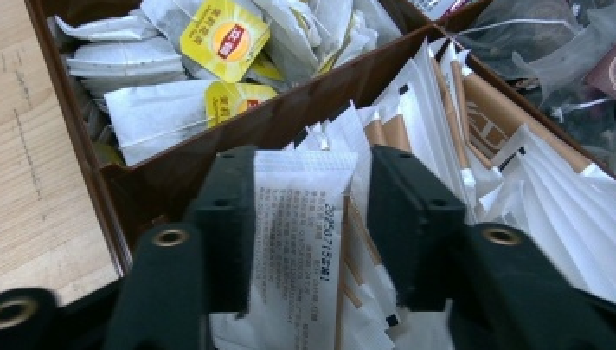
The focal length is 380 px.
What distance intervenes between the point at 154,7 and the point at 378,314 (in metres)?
0.154

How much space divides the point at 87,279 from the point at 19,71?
14.0 centimetres

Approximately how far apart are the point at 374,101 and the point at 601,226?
0.074 meters

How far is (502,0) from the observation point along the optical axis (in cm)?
14.2

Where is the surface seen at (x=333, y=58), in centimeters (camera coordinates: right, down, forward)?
(0.9, -4.5, 14.7)

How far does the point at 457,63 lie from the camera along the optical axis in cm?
12.8

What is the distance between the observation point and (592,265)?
0.095 metres

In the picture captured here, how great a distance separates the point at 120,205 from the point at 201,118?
46 millimetres

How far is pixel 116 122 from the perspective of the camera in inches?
5.02

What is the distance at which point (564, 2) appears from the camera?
5.38 inches

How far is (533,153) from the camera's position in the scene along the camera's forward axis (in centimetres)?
11.1

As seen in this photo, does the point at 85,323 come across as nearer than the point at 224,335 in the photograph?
Yes

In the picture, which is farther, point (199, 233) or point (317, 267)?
point (317, 267)

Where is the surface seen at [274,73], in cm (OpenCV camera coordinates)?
(-1.4, -4.2, 15.7)

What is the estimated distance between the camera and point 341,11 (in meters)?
0.155

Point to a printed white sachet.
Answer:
(293, 239)

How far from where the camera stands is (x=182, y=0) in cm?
15.7

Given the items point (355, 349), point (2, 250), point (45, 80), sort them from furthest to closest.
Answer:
point (45, 80), point (2, 250), point (355, 349)
